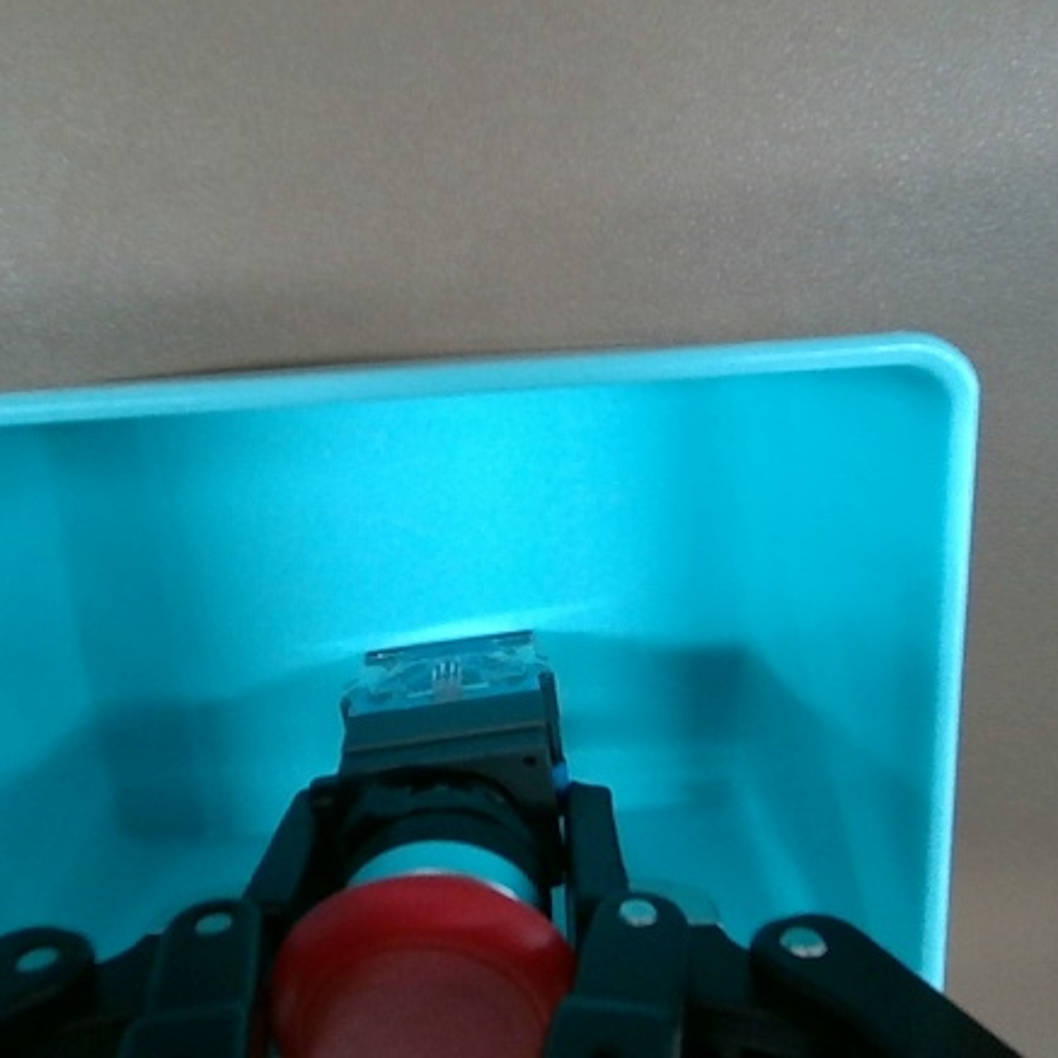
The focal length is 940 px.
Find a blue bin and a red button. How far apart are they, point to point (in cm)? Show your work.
Blue bin: pixel (49, 633), depth ≈ 17.4 cm
Red button: pixel (415, 967), depth ≈ 10.6 cm
Offset across the image ≈ 8.0 cm
Depth offset = 17.4 − 10.6 = 6.8 cm
Straight-line distance = √(offset across the image² + depth offset²) = √(8.0² + 6.8²) = 10.5 cm
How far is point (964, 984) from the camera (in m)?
0.208
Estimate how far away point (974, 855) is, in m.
0.200
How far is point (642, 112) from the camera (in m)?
0.161
